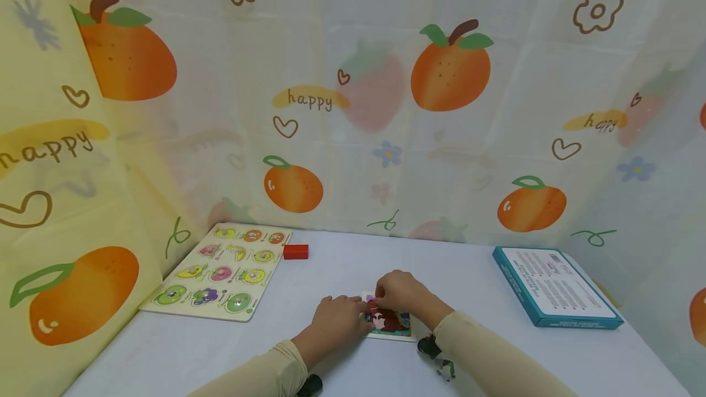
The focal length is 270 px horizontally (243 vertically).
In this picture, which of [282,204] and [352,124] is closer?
[352,124]

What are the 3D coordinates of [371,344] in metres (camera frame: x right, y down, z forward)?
(0.022, 0.300, 0.495)

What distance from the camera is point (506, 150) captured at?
596mm

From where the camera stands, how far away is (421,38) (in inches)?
18.43

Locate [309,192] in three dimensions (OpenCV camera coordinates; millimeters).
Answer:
(-130, -16, 688)

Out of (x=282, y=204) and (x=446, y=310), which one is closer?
(x=446, y=310)

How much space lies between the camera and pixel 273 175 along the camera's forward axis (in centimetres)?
67.9

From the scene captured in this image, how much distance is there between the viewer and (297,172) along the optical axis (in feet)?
2.151

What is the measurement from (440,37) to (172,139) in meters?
0.577

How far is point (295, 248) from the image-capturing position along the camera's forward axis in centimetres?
68.1

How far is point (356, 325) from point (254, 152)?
1.573ft

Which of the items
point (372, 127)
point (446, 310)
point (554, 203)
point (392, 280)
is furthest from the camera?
point (554, 203)

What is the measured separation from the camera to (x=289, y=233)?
760mm

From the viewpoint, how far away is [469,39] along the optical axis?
0.476m

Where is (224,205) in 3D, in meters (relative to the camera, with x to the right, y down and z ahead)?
(-0.379, 0.020, 0.747)

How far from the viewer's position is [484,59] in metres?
0.493

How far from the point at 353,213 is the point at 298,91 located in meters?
0.362

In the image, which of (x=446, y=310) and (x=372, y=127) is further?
(x=372, y=127)

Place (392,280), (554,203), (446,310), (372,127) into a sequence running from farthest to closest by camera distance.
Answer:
(554,203), (372,127), (392,280), (446,310)

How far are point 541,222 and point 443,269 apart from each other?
0.300 meters

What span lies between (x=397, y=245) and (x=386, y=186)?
0.681 feet

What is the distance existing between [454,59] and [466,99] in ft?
0.284

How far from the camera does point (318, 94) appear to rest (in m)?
0.535
